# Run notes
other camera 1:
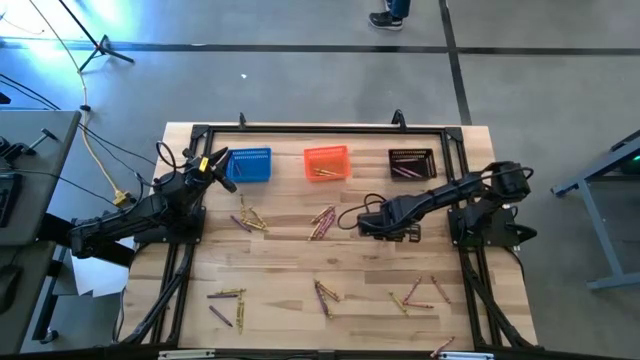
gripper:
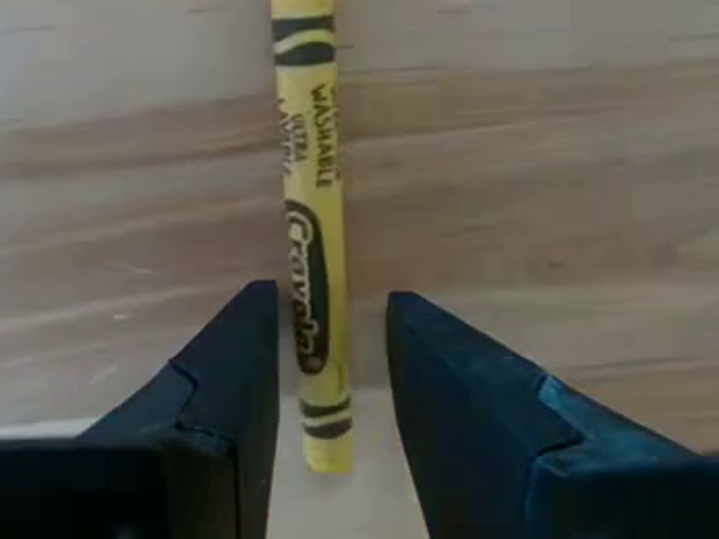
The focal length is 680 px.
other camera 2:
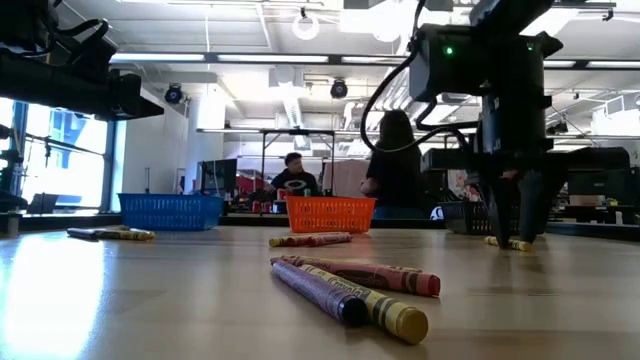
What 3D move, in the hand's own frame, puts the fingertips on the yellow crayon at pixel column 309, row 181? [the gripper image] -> left: 0.6cm, up: 2.3cm, back: 0.1cm
